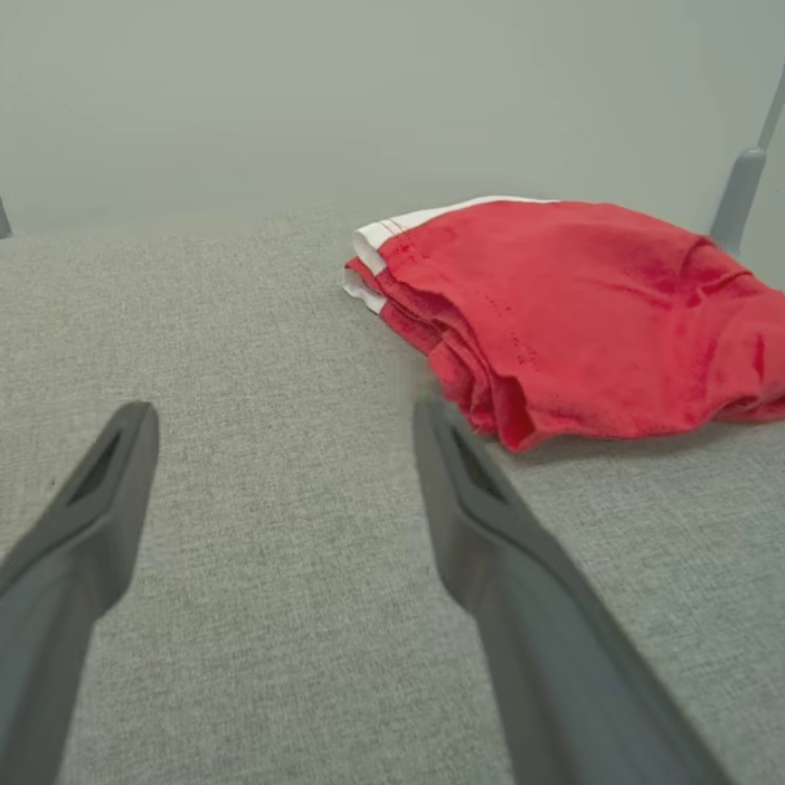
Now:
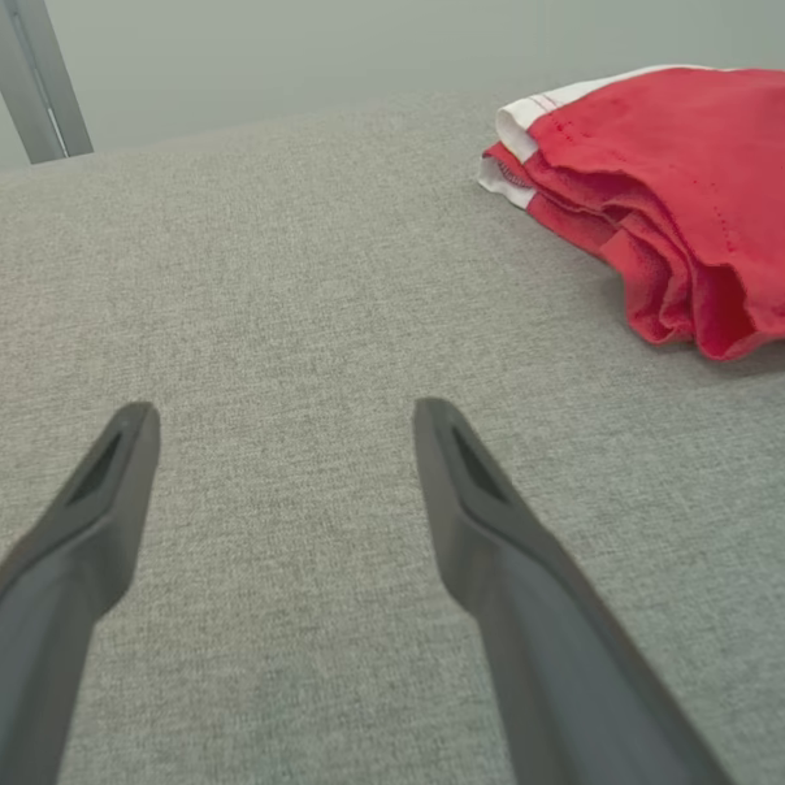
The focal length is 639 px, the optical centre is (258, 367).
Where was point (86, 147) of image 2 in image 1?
[1, 224]
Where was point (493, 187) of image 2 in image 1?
[354, 293]
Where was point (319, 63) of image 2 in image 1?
[227, 155]
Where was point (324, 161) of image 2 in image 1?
[214, 261]
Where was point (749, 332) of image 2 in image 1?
[531, 430]
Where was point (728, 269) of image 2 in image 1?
[514, 380]
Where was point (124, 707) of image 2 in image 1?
out of view
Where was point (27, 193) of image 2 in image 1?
out of view
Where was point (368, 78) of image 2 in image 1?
[272, 170]
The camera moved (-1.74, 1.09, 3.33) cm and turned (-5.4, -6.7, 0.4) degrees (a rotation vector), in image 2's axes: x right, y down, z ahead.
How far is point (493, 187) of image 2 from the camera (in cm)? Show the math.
Same point in image 1: (354, 293)
Lens distortion: small
Corrected for the turn = (354, 293) rotated by (5.4, 6.7, -0.4) degrees = (434, 227)
Parallax in x = 434 - 493 = -59 px
Pixels from centre = 434 - 258 = 176 px
Depth = (focal length * move right - pixels from centre * move ahead) / parallax = (639 * (-1.74) - 176 * 3.33) / (-59) = (-1111.86 - 586.08) / (-59) = -1697.94 / (-59) = 28.8 cm
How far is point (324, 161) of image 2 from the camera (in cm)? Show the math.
Same point in image 1: (214, 261)
Lens distortion: small
Corrected for the turn = (214, 261) rotated by (5.4, 6.7, -0.4) degrees = (288, 198)
Parallax in y = 198 - 161 = 37 px
Pixels from centre = 198 - 367 = -169 px
Depth = (focal length * move down - pixels from centre * move ahead) / parallax = (639 * 1.09 - (-169) * 3.33) / 37 = (696.51 - (-562.77)) / 37 = 1259.28 / 37 = 34.0 cm
